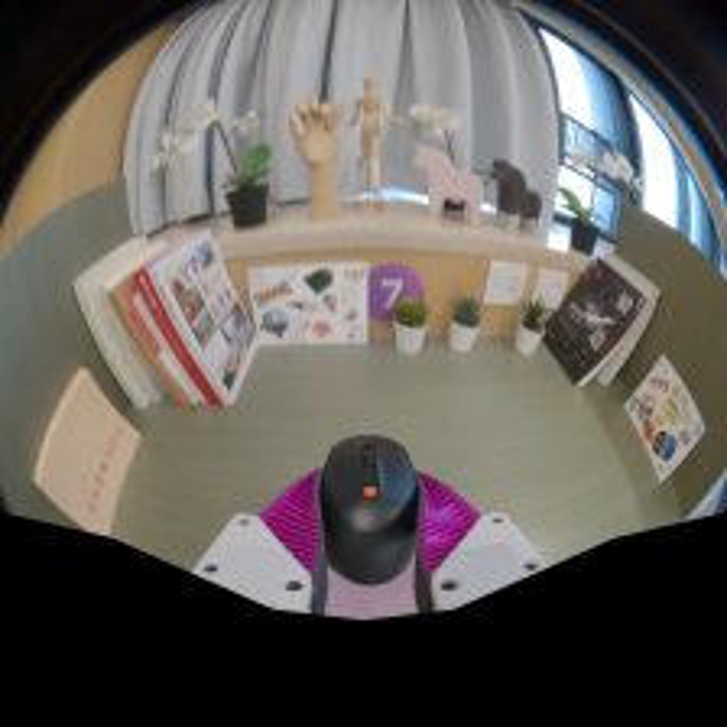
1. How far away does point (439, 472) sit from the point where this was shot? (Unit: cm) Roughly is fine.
About 33 centimeters
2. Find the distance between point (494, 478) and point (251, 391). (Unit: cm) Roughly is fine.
About 39 centimeters
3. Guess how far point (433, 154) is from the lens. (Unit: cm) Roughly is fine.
About 42 centimeters
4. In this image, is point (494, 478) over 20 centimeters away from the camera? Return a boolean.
True
